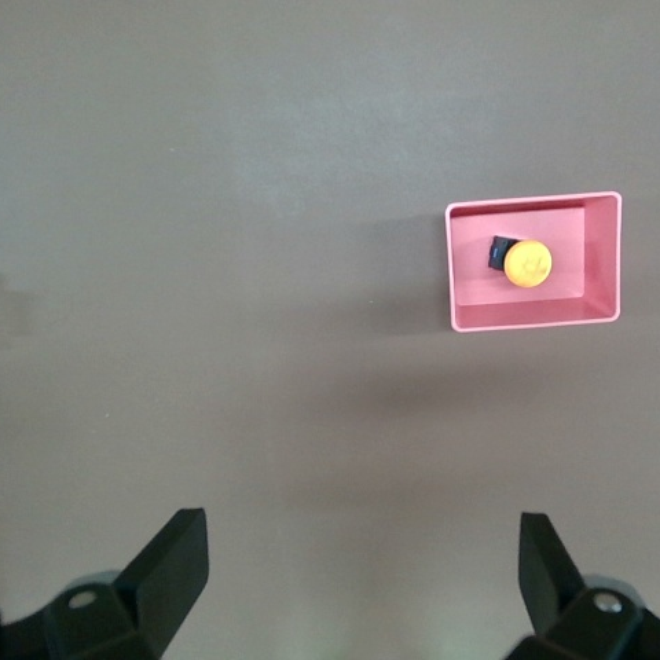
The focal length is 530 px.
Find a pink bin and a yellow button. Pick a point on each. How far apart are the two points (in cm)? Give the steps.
Pink bin: pixel (579, 226), depth ≈ 50.4 cm
Yellow button: pixel (527, 261), depth ≈ 43.2 cm
Gap in the image plane ≈ 8.0 cm
Depth gap = 50.4 - 43.2 = 7.2 cm
Distance = √(gap in the image plane² + depth gap²) = √(8.0² + 7.2²) = 10.8 cm
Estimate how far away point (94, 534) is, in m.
0.59
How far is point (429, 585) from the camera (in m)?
0.60
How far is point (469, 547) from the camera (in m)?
0.59
